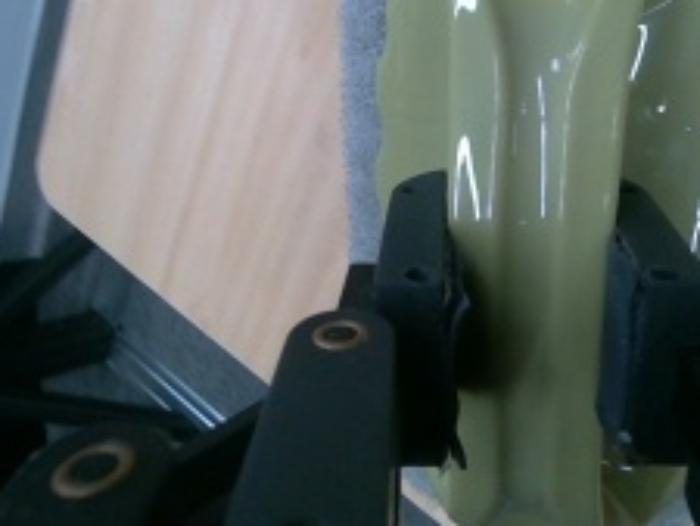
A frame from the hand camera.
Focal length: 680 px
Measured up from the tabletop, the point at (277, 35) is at 0 cm.
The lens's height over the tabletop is 25 cm.
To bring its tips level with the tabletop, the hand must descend 15 cm.
